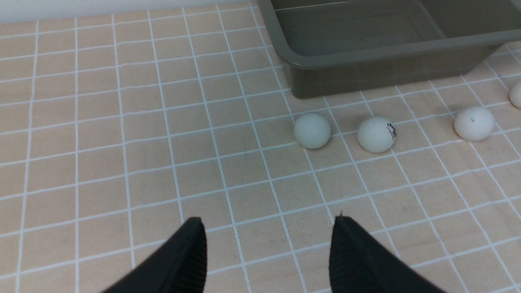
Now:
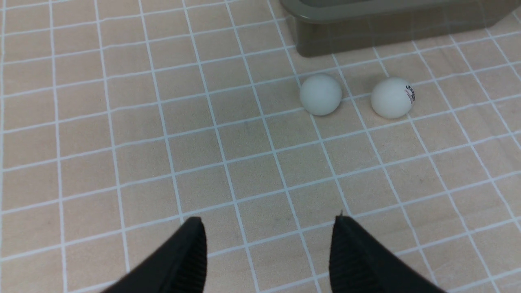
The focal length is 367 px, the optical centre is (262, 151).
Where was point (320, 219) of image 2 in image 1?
[312, 241]
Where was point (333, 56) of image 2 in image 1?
[324, 98]
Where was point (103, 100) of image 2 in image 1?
[119, 133]
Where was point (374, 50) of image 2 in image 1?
[361, 94]
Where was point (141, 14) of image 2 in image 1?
[155, 61]
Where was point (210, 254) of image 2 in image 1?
[210, 272]
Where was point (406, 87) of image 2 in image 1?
[387, 124]
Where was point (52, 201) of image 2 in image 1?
[69, 221]
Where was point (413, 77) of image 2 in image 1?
[396, 117]
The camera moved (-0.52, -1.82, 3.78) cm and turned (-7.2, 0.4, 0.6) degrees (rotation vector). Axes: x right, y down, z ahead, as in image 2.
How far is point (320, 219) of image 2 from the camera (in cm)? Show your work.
Same point in image 1: (312, 241)
Lens distortion: small
With the camera's turn undone = (312, 241) rotated by (7.2, -0.4, -0.6) degrees = (309, 193)
Disparity in y = 193 − 219 = -26 px
Pixels from centre = 193 − 151 = 42 px
Depth = (focal length × move down − pixels from centre × move ahead) / disparity = (367 × (-1.82) − 42 × 3.78) / (-26) = (-667.94 − 158.76) / (-26) = -826.7 / (-26) = 31.8 cm
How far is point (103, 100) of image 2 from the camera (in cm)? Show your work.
Same point in image 1: (119, 133)
Lens distortion: small
With the camera's turn undone = (119, 133) rotated by (7.2, -0.4, -0.6) degrees = (114, 88)
Disparity in y = 88 − 100 = -12 px
Pixels from centre = 88 − 151 = -63 px
Depth = (focal length × move down − pixels from centre × move ahead) / disparity = (367 × (-1.82) − (-63) × 3.78) / (-12) = (-667.94 − (-238.14)) / (-12) = -429.8 / (-12) = 35.8 cm
